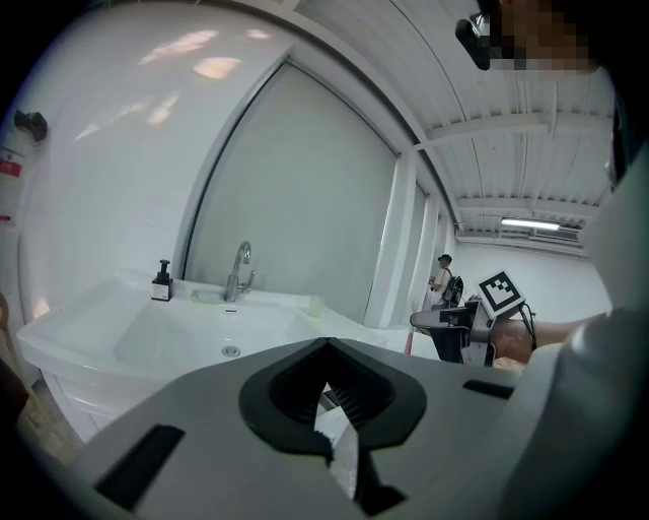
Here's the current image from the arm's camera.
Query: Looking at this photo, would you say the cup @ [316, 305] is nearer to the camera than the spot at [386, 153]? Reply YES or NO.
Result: YES
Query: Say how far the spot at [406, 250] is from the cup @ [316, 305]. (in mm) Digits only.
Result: 1252
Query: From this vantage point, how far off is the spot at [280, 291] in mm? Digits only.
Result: 928
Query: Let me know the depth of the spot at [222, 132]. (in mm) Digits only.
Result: 524
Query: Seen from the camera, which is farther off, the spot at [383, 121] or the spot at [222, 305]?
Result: spot at [383, 121]
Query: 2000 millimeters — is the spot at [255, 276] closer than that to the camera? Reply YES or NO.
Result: YES
